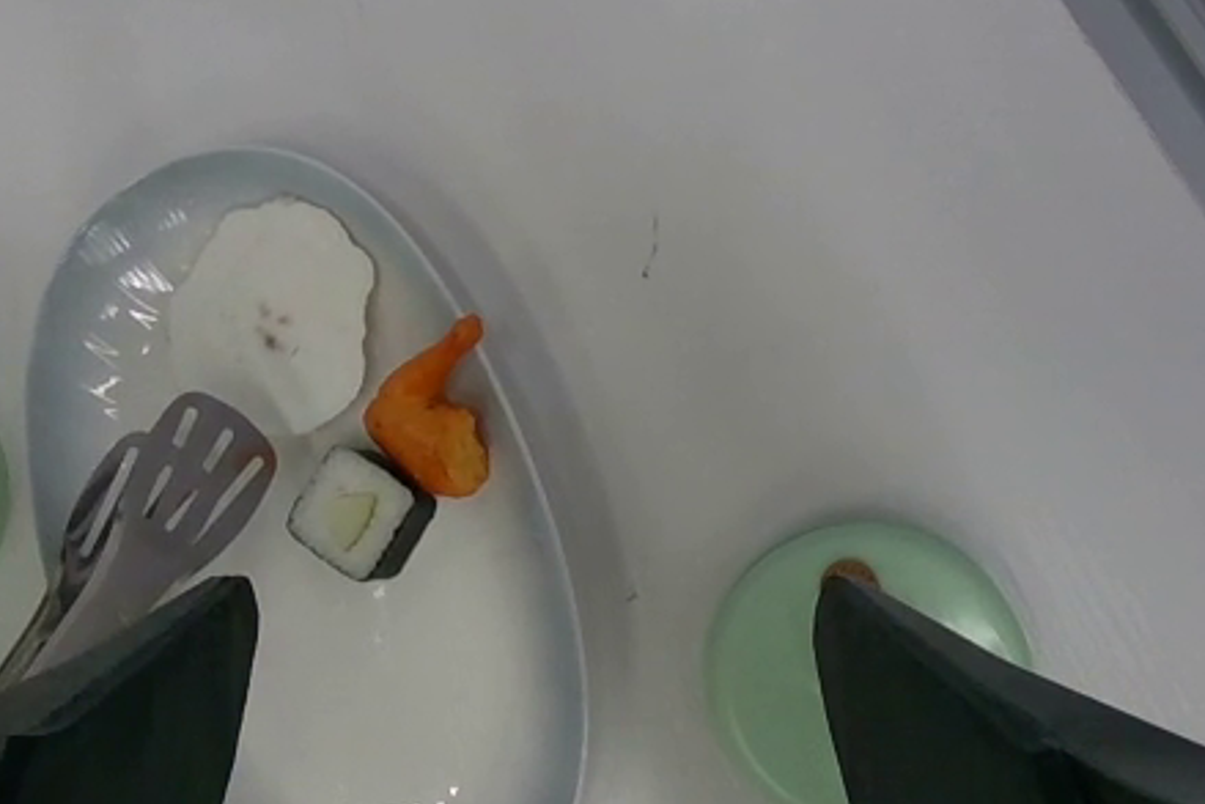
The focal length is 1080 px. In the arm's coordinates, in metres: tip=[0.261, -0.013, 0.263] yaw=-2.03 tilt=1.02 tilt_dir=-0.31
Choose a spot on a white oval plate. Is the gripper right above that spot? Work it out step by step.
White oval plate: pixel (413, 739)
Spot straight below the gripper: (703, 606)
Error right in the image ≈ -0.109 m
Error up in the image ≈ -0.050 m
Image right, in the arm's axes = (cos(yaw), sin(yaw)) = (cos(-2.03), sin(-2.03)) = (-0.443, -0.896)
Image up, in the arm's axes = (-sin(yaw), cos(yaw)) = (0.896, -0.443)
Move = error right × image right + error up × image up = -0.109 × (-0.443, -0.896) + (-0.050) × (0.896, -0.443) = (0.003, 0.120) m
New position = tip + move = (0.261, -0.013) + (0.003, 0.120) = (0.264, 0.107) m
Distance to move = √(0.003² + 0.120²) = 0.120 m
Lined up (within 0.02 m)? 0.120 ≥ 0.02, so no
